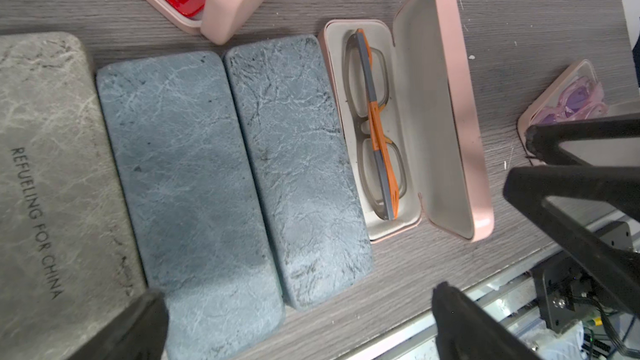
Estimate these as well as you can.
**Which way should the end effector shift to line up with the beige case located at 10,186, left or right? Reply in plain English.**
To grasp the beige case located at 10,186, the jaws have to slide left.

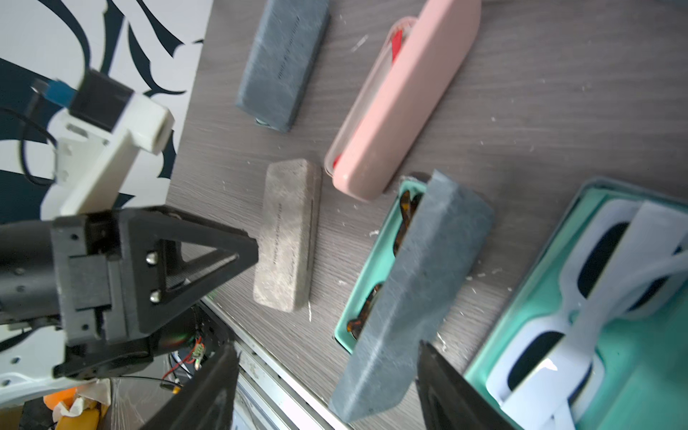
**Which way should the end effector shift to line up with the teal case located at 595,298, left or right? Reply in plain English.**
To grasp the teal case located at 595,298, the jaws have to slide right.

